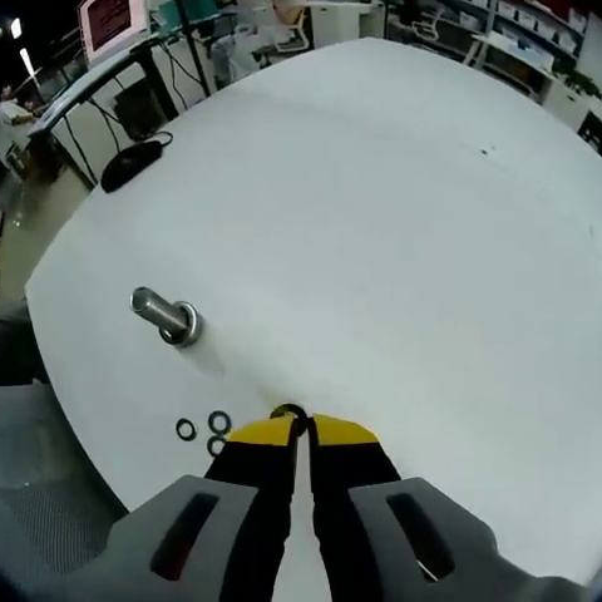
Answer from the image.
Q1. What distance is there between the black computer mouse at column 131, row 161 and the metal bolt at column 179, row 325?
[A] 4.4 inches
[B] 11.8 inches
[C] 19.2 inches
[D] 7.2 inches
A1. B

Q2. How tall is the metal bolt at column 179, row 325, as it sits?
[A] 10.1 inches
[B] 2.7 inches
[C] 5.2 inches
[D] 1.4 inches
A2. B

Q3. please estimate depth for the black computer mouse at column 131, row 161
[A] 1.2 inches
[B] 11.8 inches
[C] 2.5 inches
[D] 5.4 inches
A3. B

